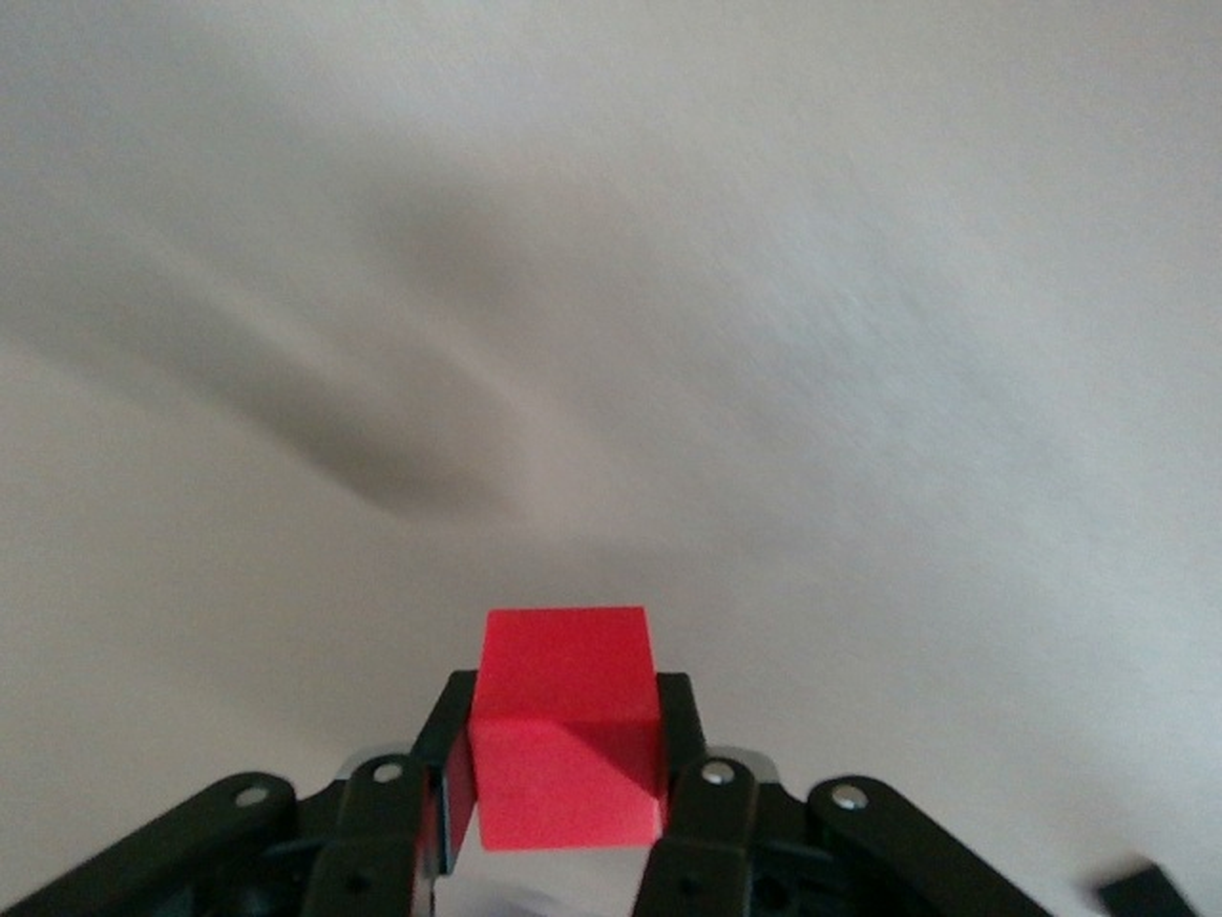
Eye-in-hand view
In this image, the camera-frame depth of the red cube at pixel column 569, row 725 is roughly 137 millimeters.
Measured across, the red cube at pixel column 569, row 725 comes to 35 millimeters.
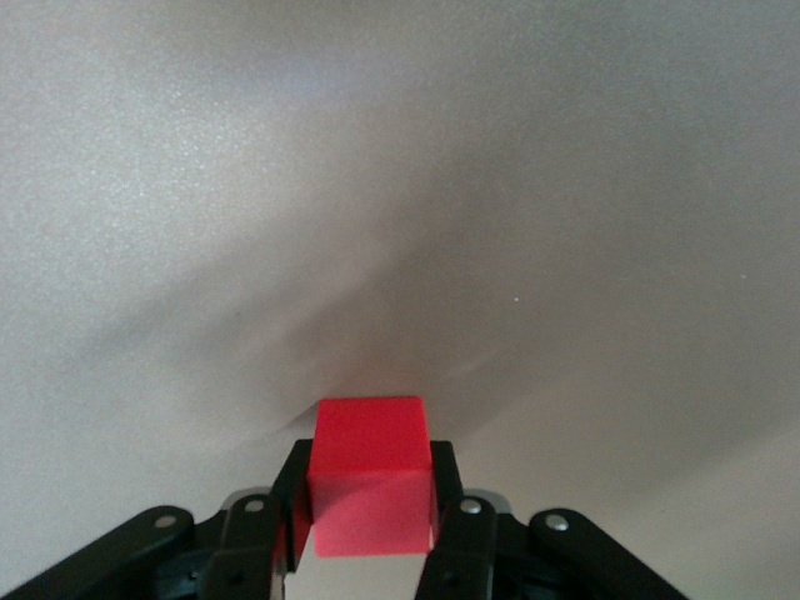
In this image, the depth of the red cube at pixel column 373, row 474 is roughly 139 millimeters.
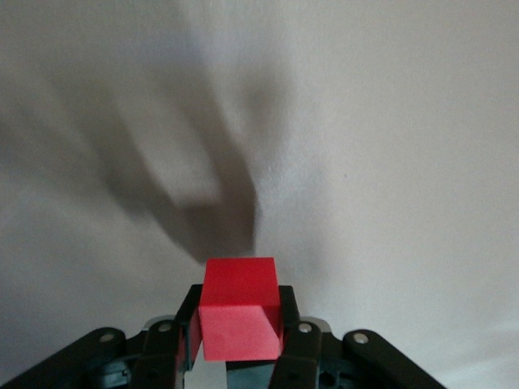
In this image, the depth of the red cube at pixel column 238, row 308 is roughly 136 millimeters.
